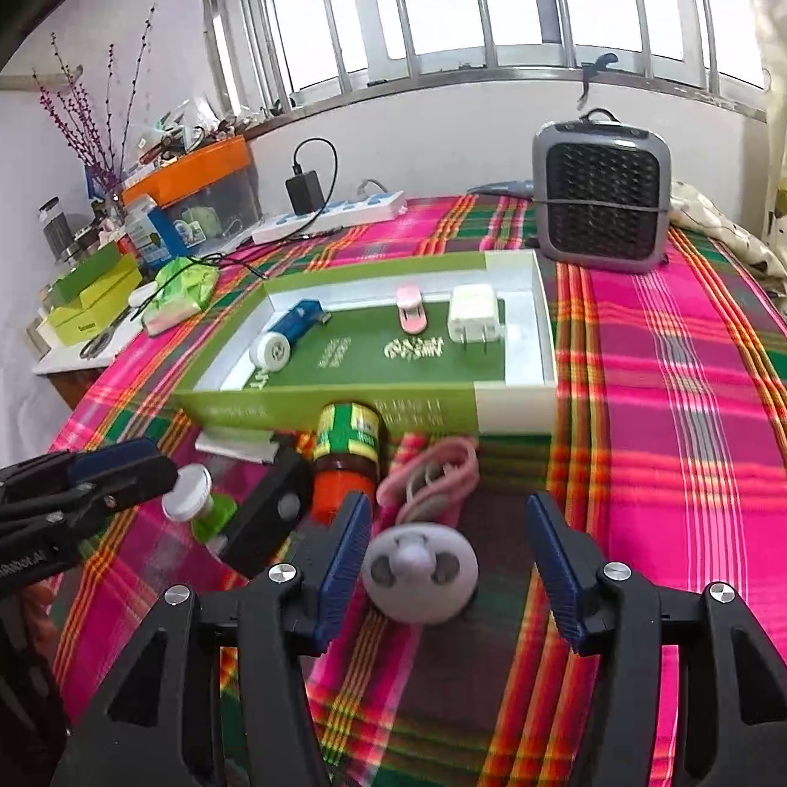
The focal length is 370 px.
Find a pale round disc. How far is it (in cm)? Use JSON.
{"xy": [418, 572], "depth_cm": 12.7}
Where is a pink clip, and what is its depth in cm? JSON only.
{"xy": [436, 479], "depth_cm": 16.5}
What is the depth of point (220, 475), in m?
0.20
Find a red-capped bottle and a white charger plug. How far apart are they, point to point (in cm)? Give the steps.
Red-capped bottle: pixel (349, 461), depth ≈ 15.5 cm
White charger plug: pixel (476, 315), depth ≈ 22.9 cm
Difference across the image ≈ 10.1 cm
Depth difference = 22.9 - 15.5 = 7.4 cm
Distance = sqrt(difference across the image^2 + depth difference^2) = sqrt(10.1^2 + 7.4^2) = 12.5 cm
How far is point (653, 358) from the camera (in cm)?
21.1
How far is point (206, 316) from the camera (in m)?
0.36
